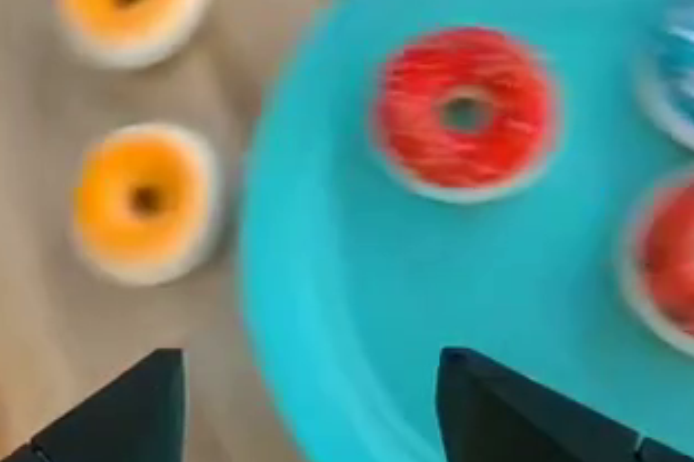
Prompt: From which side should air be blown at the red mini donut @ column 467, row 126 to move it toward the photo's middle, left or right?
Response: right

Prompt: Hit the red mini donut sideways toward the farthest side edge of the frame. Which way is that, right or left?
Response: left

